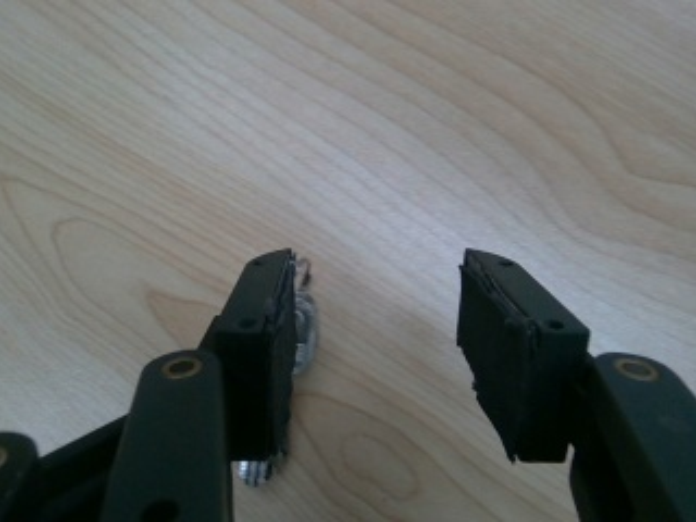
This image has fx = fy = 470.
Depth reading at the surface at column 229, row 31?
17.0 cm
Depth reading at the surface at column 381, row 38?
16.6 cm
Depth reading at the surface at column 651, row 377?
6.6 cm
Depth reading at the surface at column 409, row 103?
16.0 cm
Depth reading at the surface at column 25, row 431?
14.6 cm
Depth reading at the surface at column 222, row 286?
15.2 cm
